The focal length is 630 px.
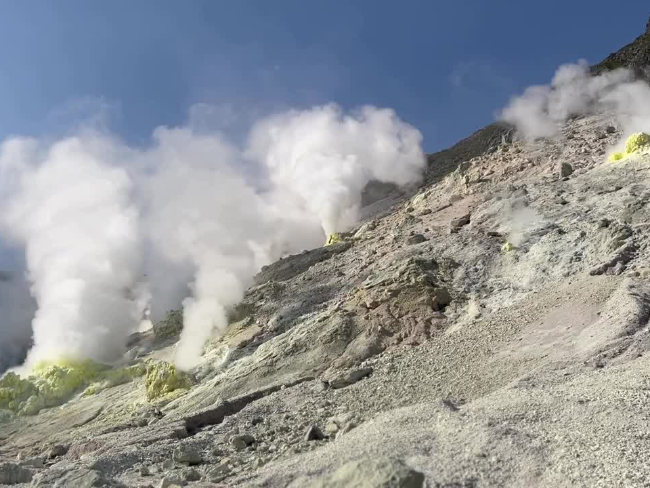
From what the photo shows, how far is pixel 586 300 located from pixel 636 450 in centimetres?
892

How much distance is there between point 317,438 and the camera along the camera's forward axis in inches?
510

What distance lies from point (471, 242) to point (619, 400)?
15067 mm

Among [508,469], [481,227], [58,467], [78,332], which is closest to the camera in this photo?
[508,469]

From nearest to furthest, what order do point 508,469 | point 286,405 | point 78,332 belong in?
point 508,469 < point 286,405 < point 78,332

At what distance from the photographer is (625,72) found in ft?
186

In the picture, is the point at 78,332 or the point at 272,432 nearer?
the point at 272,432

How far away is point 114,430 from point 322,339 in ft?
22.9

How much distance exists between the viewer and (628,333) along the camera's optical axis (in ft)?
48.2

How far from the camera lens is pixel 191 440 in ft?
47.2

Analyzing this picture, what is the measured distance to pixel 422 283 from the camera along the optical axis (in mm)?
22500

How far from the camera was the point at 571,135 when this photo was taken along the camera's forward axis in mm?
40786

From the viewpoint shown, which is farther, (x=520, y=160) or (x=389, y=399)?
(x=520, y=160)

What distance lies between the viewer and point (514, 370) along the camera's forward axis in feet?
48.9

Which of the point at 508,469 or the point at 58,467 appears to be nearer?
the point at 508,469

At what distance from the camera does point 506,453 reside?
9275 millimetres

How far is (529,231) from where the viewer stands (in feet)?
80.5

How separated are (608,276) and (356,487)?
1388 centimetres

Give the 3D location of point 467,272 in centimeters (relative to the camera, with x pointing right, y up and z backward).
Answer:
(520, -103, -2333)

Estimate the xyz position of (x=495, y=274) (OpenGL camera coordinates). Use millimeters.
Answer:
(5980, -1085, -22464)

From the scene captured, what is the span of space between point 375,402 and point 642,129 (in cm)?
2790

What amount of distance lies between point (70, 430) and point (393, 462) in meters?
18.2

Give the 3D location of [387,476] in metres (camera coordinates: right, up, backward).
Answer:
(0.71, -2.65, -7.23)
